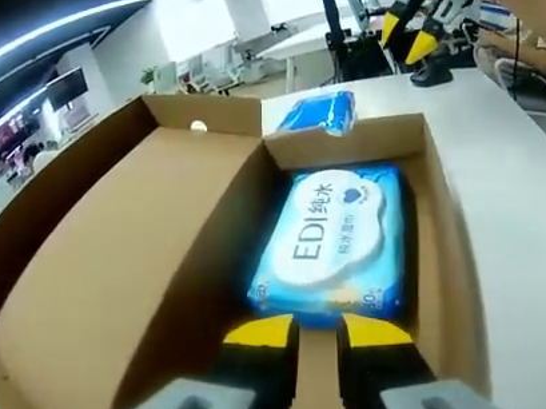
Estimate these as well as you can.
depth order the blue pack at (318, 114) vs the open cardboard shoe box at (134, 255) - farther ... The blue pack.
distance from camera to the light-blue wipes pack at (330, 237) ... 18.3cm.
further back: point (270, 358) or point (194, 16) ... Point (194, 16).
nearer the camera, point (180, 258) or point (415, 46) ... Point (180, 258).
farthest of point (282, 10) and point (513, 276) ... Point (282, 10).
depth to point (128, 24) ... 417.6cm.
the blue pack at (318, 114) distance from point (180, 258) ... 27.6cm.
